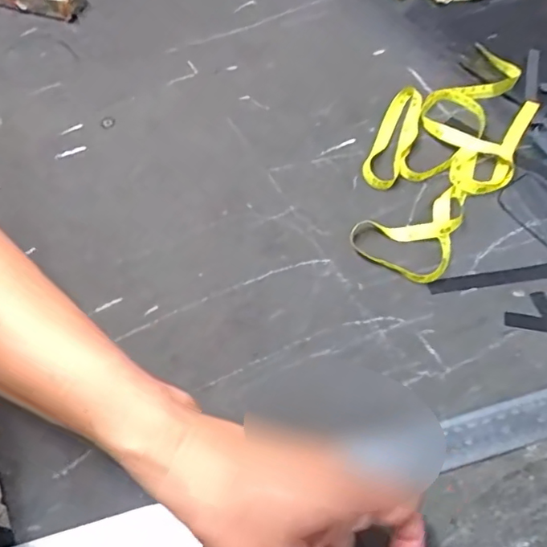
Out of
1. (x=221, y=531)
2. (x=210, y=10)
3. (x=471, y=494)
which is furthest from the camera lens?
(x=210, y=10)

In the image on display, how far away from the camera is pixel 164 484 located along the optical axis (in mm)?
259

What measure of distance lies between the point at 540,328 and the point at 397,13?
1.318 ft

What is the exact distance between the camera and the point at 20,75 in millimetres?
584

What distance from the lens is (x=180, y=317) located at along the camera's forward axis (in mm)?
412

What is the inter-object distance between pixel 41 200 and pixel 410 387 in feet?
1.136

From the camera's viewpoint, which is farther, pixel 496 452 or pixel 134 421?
pixel 496 452

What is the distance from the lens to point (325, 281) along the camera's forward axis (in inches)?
16.94

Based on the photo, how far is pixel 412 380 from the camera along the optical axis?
38.2 cm

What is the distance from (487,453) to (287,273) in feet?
0.611

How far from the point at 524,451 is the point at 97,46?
574 mm

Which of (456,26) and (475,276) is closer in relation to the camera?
(475,276)

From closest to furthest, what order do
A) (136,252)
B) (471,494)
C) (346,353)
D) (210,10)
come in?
(471,494), (346,353), (136,252), (210,10)

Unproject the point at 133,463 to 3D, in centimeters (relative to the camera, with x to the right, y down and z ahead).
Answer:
(-6.5, 8.8, 26.2)

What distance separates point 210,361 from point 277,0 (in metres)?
0.479

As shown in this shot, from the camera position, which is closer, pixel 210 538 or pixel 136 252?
pixel 210 538

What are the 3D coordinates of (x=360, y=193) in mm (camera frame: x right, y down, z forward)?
(75, -69, 483)

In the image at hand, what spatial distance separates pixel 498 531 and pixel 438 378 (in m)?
0.099

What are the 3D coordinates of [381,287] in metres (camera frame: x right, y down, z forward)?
(0.082, 0.010, 0.425)

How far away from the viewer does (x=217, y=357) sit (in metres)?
0.394

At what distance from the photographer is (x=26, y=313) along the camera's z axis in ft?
0.908

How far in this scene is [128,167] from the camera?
0.506 meters

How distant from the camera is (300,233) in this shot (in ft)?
1.499
